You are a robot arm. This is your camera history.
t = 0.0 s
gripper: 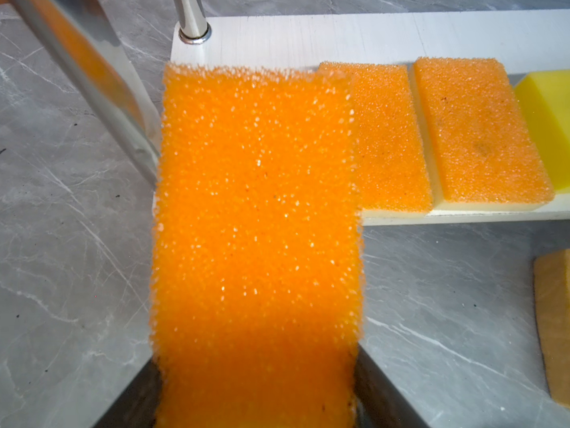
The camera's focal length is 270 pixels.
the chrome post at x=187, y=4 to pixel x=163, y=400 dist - 25.7 cm
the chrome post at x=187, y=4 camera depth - 21.1 cm
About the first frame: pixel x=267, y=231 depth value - 8.3 cm
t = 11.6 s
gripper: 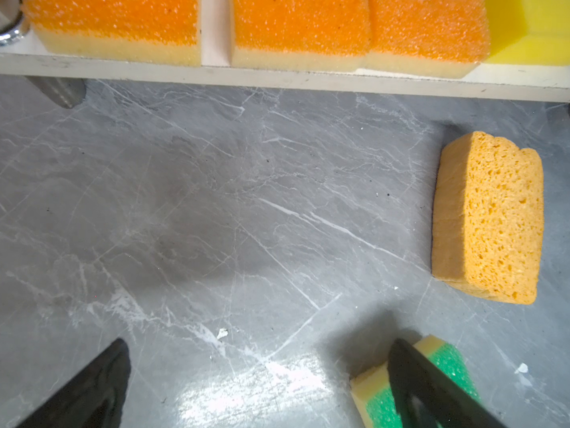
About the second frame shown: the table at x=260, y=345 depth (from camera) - 19.0 cm
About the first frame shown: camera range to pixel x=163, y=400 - 7.5 cm
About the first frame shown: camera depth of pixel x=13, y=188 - 24.4 cm
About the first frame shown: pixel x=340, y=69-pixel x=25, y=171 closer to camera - Pixel x=340, y=69
